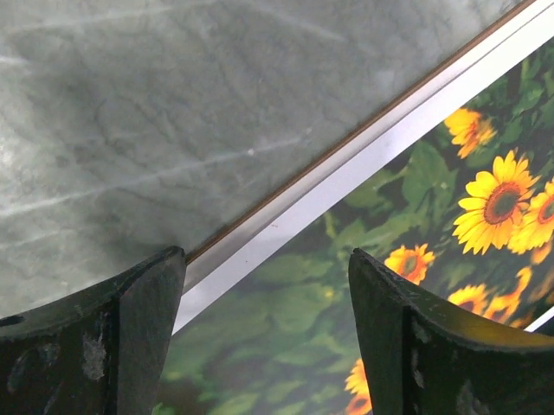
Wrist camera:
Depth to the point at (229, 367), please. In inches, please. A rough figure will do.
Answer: 8in
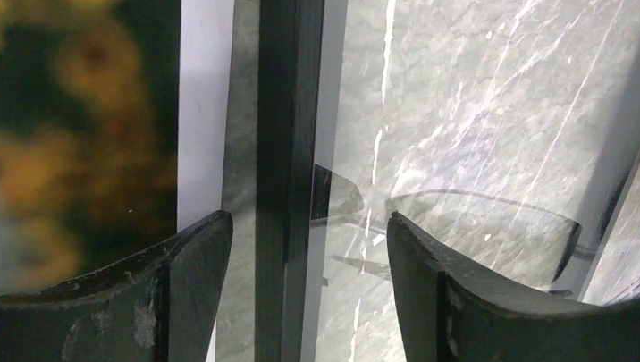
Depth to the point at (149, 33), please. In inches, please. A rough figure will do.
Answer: 4in
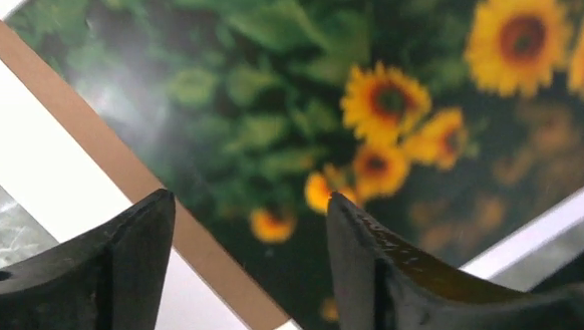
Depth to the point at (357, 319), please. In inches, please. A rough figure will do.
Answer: 4in
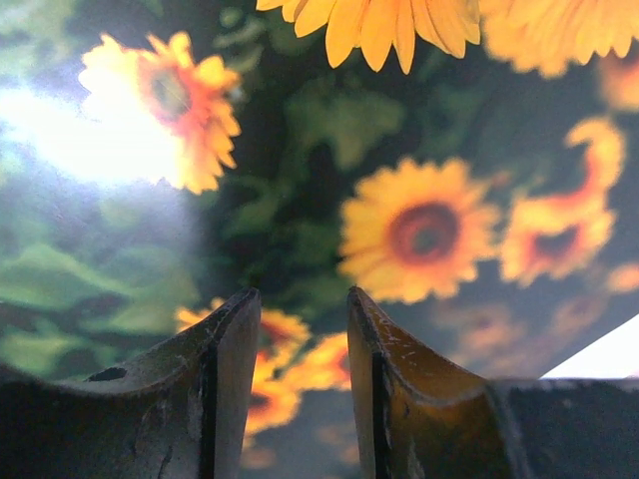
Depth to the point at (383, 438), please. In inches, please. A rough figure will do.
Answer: 3in
